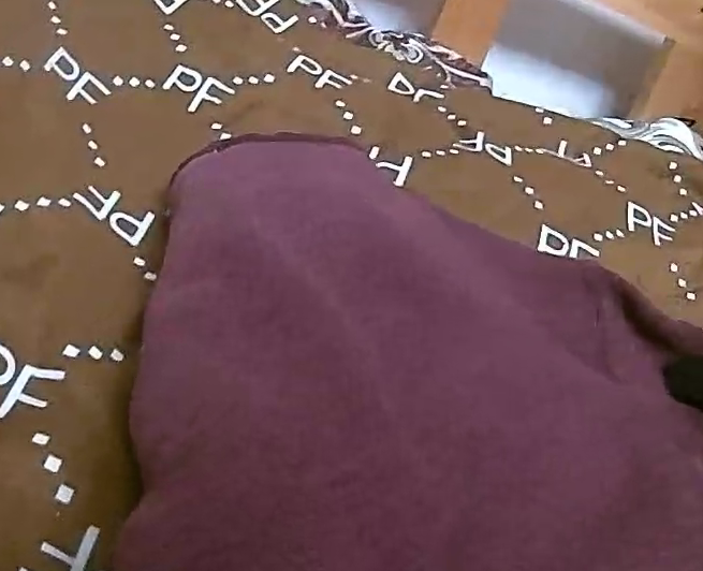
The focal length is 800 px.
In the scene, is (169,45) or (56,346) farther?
(169,45)

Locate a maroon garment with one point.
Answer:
(411, 405)

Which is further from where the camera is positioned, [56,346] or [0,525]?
[56,346]

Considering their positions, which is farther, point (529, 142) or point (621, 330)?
point (529, 142)

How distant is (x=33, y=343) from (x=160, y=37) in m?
0.218

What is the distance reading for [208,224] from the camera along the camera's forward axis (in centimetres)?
26.2

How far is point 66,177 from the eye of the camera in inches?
12.02

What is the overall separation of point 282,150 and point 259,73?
4.88 inches

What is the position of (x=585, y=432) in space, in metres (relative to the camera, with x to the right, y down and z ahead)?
(0.066, 0.039, 0.214)

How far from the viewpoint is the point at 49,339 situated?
0.247m

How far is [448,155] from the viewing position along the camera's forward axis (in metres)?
0.413

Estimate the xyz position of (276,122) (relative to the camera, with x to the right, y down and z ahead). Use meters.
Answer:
(-0.036, -0.082, 0.396)

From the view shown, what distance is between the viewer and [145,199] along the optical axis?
0.334 m

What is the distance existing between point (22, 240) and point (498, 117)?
29.8 cm

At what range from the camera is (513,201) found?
1.320 feet

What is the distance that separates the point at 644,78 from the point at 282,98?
0.378 meters

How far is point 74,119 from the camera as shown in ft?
1.084

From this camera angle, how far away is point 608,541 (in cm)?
18.5
